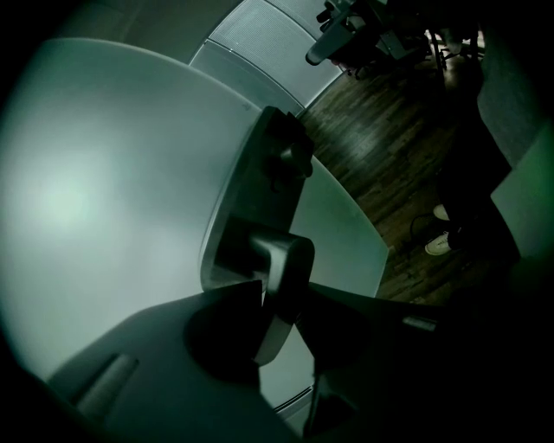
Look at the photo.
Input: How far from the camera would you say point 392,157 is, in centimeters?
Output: Approximately 79.0 centimeters.
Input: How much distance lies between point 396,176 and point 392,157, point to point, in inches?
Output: Approximately 7.6 inches.
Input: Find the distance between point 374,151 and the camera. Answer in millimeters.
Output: Approximately 929 millimeters.
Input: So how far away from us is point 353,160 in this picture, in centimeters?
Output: Approximately 109.9 centimeters.
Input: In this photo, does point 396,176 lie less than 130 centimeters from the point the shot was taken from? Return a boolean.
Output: True
